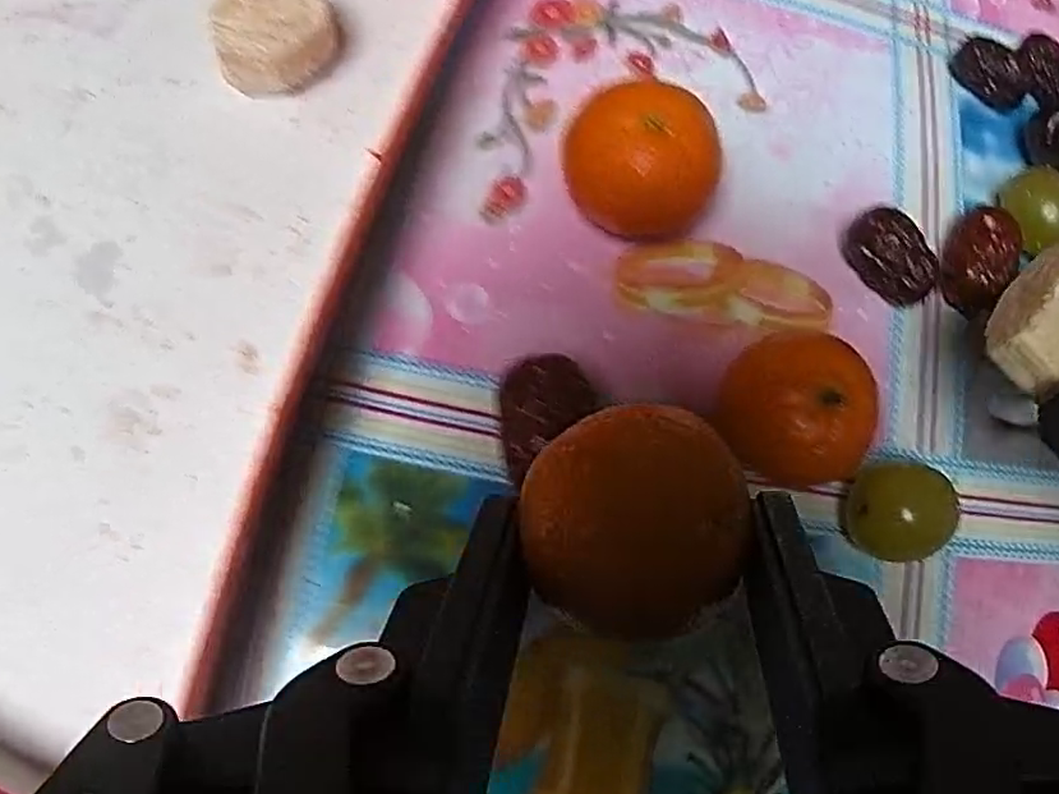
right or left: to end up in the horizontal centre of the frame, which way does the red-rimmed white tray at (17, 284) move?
right

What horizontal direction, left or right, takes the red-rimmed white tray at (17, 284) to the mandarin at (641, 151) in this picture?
right

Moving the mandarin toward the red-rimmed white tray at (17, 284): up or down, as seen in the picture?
down

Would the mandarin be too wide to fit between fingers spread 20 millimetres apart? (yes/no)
Yes

